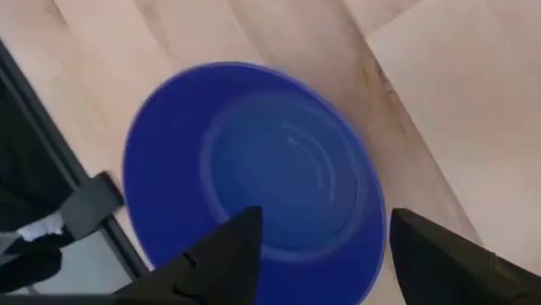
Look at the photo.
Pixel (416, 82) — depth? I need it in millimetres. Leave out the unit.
159
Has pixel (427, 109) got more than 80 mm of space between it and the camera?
yes
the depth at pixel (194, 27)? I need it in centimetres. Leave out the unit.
20.2
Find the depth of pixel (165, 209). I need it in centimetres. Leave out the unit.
19.7
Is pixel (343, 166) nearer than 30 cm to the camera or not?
yes
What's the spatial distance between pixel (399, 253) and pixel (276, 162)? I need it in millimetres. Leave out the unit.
108
